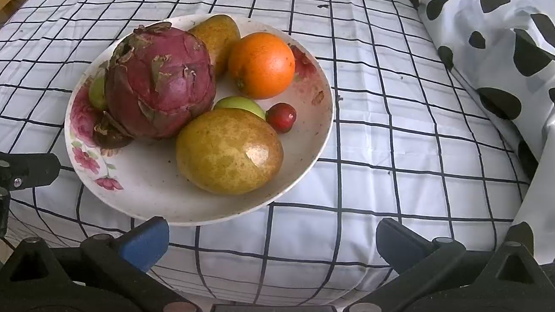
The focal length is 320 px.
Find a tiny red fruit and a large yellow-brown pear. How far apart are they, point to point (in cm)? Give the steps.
Tiny red fruit: at (282, 117), depth ≈ 22.6 cm
Large yellow-brown pear: at (229, 162), depth ≈ 16.9 cm
Offset in the image plane ≈ 4.2 cm
Depth offset = 22.6 − 16.9 = 5.7 cm
Straight-line distance = √(offset in the image plane² + depth offset²) = √(4.2² + 5.7²) = 7.1 cm
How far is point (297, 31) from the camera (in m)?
0.327
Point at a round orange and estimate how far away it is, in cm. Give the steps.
Location: (263, 65)
Opposite edges: (243, 37), (281, 93)
Size in pixels = √((281 − 243)² + (93 − 37)²) = 68 px
Real size ≈ 5.1 cm
Depth = focal length × real size ÷ size in pixels = 320 × 5.1 ÷ 68 = 24.0 cm
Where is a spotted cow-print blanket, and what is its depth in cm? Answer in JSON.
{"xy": [531, 19], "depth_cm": 28.1}
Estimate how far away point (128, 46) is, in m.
0.164
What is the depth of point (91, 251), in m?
0.075
